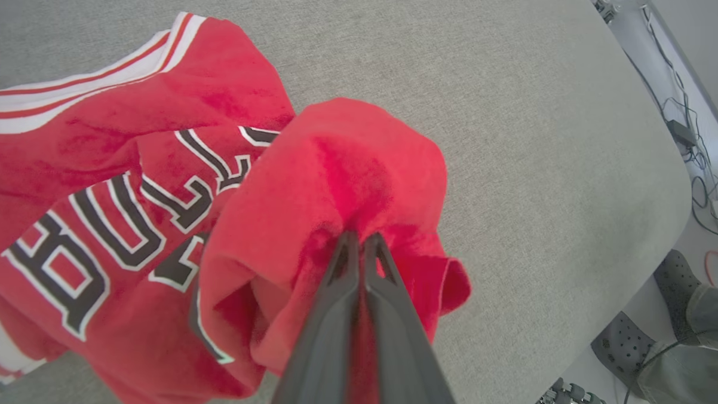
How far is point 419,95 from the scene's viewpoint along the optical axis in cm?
24.7

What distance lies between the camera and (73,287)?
0.116 meters

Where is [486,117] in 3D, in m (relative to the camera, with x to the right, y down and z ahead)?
(0.115, -0.077, 0.264)

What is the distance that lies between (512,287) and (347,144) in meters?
0.208

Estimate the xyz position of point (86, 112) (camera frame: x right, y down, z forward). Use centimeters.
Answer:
(-13.6, -4.5, 14.5)

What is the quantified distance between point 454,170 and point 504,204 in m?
0.056

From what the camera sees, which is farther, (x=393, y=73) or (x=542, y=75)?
(x=542, y=75)

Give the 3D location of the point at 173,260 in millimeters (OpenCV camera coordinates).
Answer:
(-86, 27, 136)

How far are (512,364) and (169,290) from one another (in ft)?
0.818

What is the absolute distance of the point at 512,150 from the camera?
0.870 ft

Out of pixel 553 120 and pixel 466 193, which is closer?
pixel 466 193

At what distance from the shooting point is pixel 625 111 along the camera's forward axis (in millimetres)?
348

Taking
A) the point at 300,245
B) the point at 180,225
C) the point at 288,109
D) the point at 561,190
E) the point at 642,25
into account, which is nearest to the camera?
the point at 300,245

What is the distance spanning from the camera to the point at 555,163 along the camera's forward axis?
0.281m

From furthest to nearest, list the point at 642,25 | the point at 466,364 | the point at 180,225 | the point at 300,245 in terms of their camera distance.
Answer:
the point at 642,25 → the point at 466,364 → the point at 180,225 → the point at 300,245

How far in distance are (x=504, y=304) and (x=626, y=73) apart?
1.249 ft

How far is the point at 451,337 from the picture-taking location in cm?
21.1

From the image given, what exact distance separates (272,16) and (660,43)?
49.66 inches

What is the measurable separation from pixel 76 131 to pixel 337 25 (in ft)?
0.634

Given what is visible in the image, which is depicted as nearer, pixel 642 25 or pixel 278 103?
pixel 278 103

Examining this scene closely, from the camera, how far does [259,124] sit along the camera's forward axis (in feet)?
0.549

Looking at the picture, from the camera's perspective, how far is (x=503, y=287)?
0.234 m

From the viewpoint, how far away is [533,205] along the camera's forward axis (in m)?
0.260
